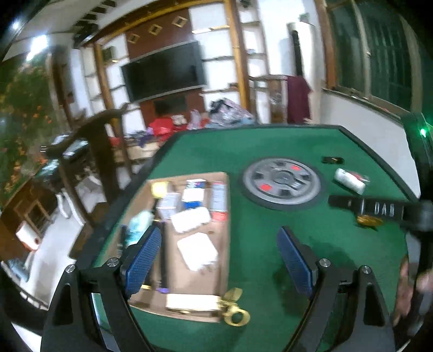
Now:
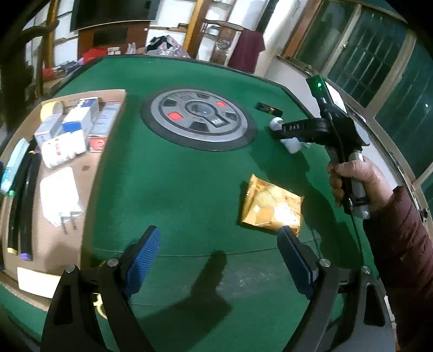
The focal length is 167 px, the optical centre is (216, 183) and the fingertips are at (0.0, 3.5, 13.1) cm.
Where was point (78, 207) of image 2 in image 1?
[217, 258]
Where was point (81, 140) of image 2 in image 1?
[207, 214]
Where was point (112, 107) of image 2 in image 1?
[219, 187]
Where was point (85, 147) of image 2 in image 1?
[210, 219]
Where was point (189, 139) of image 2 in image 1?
[280, 205]
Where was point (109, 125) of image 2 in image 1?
[224, 203]
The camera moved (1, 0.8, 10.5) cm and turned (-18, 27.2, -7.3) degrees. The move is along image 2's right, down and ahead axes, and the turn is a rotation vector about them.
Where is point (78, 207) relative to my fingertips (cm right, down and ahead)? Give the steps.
In image 1: (217, 258)
Lens distortion: too large to triangulate
Depth ≈ 12.1 cm
Right of the camera ≈ -13.6 cm
Down from the camera ≈ 2.3 cm
Offset = (right, down, depth) − fingertips = (-13.6, 2.3, 12.1) − (0.0, 3.5, 13.1) = (-13.6, -1.2, -1.0) cm
Is that point where the fingertips would close? no
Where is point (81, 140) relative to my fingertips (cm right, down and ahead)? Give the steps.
In image 1: (207, 214)
Lens distortion: too large to triangulate
Depth ≈ 14.7 cm
Right of the camera ≈ -16.3 cm
Down from the camera ≈ -5.3 cm
Offset = (right, down, depth) − fingertips = (-16.3, -5.3, 14.7) − (0.0, 3.5, 13.1) = (-16.3, -8.8, 1.6) cm
Is that point where the fingertips would close? no
